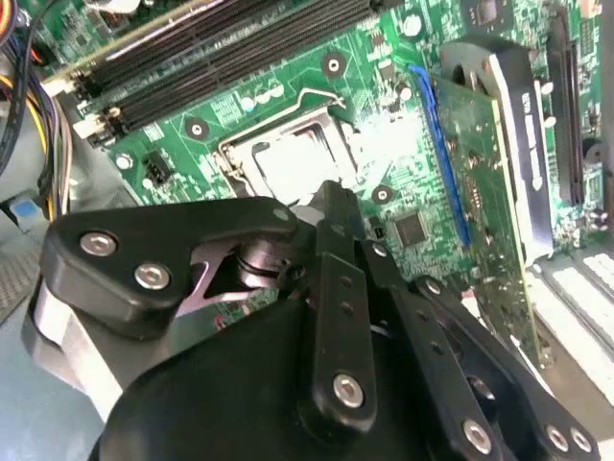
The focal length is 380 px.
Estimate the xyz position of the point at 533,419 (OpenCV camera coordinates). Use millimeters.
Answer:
(49, 41, 81)

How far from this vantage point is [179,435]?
0.053 m

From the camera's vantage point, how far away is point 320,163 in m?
0.201

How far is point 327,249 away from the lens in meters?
0.107

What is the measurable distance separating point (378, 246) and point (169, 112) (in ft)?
0.418

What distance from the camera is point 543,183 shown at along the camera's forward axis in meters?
0.137

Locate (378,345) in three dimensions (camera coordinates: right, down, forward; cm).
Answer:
(1.7, 2.7, 8.7)

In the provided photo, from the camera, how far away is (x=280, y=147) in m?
0.196

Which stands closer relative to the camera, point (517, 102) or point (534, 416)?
point (534, 416)

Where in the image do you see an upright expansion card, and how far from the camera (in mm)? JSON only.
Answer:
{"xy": [489, 163], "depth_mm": 142}

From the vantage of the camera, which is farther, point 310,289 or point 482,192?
point 482,192

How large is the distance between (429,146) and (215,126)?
0.372 feet

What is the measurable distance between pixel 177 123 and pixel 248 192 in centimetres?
5.1

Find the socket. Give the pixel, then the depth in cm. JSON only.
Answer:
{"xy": [289, 158], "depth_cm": 19.9}

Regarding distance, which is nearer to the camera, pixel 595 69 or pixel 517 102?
pixel 517 102

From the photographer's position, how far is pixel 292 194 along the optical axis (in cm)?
20.9

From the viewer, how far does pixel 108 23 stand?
0.537 feet

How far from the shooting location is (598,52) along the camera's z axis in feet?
0.593
